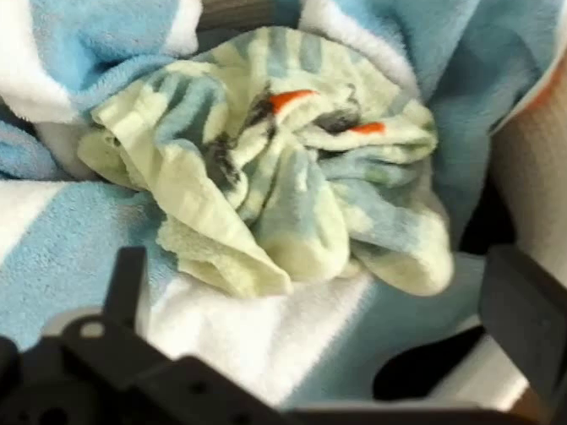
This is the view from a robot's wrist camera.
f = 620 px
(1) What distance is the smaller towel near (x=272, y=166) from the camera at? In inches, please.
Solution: About 12.9 in.
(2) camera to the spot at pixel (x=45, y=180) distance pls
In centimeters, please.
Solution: About 36.3 cm.
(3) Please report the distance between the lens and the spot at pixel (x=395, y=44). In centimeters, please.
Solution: About 39.9 cm.
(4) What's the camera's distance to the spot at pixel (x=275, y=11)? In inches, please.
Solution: About 17.0 in.
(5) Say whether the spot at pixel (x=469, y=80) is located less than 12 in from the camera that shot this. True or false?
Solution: False.
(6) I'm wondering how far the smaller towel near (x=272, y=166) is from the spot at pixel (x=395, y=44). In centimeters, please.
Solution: About 13.2 cm.
